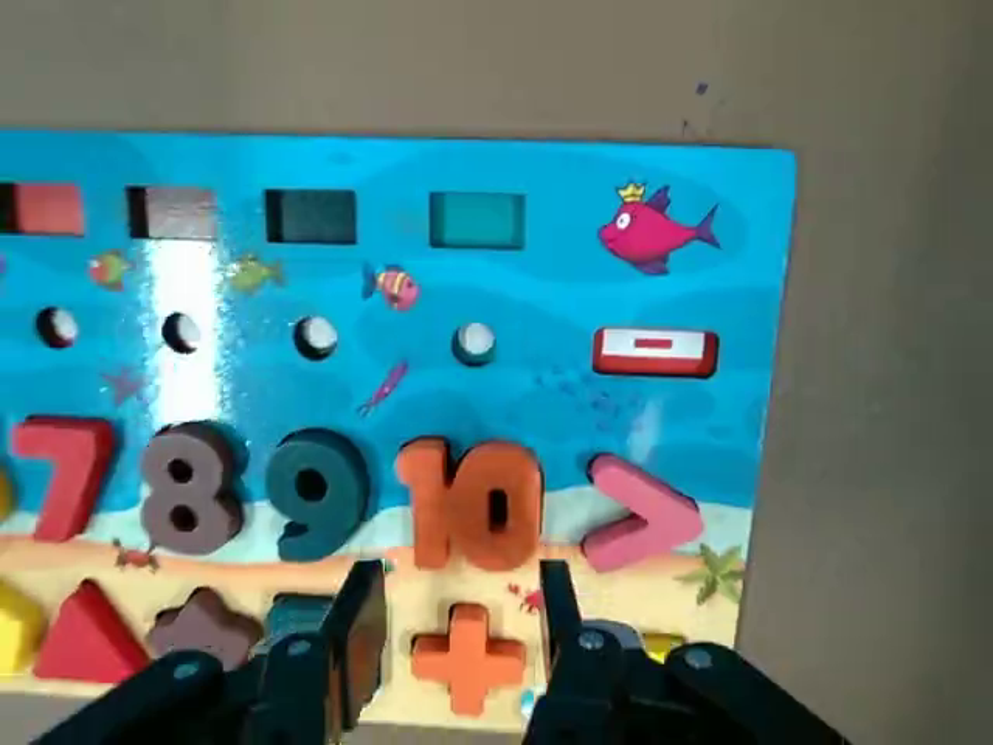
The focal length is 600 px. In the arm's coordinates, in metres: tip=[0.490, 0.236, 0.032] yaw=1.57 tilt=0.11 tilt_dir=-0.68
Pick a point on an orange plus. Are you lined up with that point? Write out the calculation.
Orange plus: at (463, 657)
Where the gripper would land: (473, 553)
Offset right in the image ≈ -0.004 m
Offset up in the image ≈ -0.036 m
Image right, in the arm's axes = (cos(yaw), sin(yaw)) = (cos(1.57), sin(1.57)) = (0.001, 1.000)
Image up, in the arm's axes = (-sin(yaw), cos(yaw)) = (-1.000, 0.001)
Move = offset right * image right + offset up * image up = -0.004 * (0.001, 1.000) + (-0.036) * (-1.000, 0.001) = (0.036, -0.004) m
Target = tip + move = (0.490, 0.236) + (0.036, -0.004) = (0.526, 0.232) m
Length of the move = sqrt(0.036^2 + (-0.004)^2) = 0.036 m
Lined up (within 0.02 m)? 0.036 >= 0.02, so no
